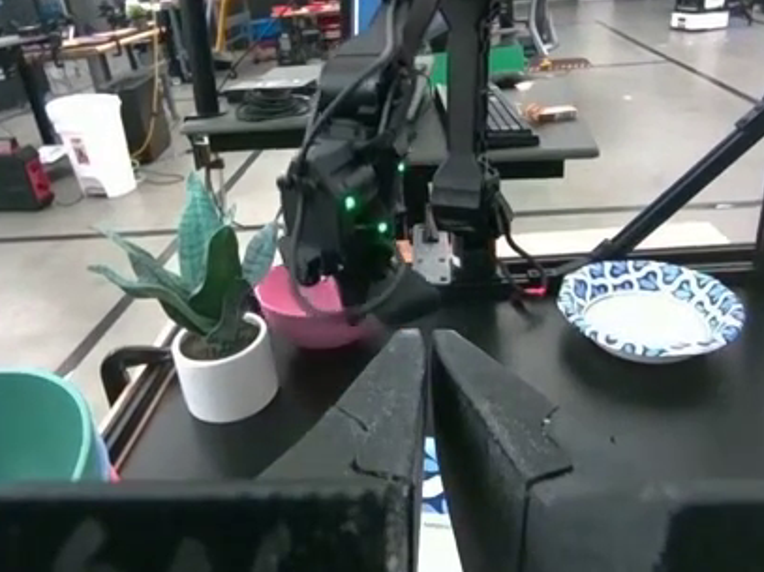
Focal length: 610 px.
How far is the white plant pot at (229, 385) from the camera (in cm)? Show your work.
Real span ≈ 9.4 cm
Opposite edges: (181, 383), (273, 358)
Apparent span = √((273 - 181)² + (383 - 358)²) = 95 px
Depth = focal length · real span / apparent span = 610 · 9.4 / 95 = 60.4 cm
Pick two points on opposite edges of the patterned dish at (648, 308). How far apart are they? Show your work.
Real span ≈ 17.8 cm
Opposite edges: (564, 312), (744, 312)
Apparent span = 744 - 564 = 180 px
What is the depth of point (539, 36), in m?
4.61
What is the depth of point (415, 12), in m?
0.53
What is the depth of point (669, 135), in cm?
381.3
